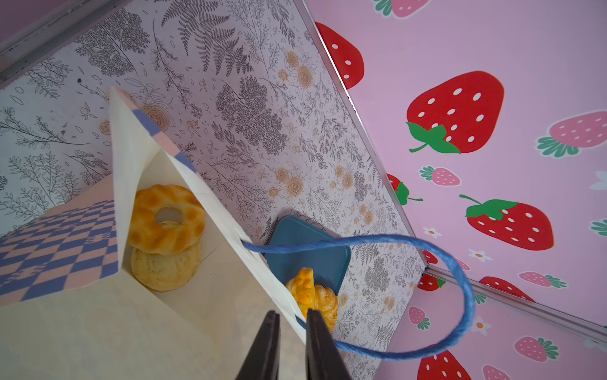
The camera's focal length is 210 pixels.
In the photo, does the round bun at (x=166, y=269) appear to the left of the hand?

yes

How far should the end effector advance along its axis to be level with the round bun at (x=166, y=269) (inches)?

6.2in

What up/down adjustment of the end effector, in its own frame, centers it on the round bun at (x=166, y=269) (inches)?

down 5.0in

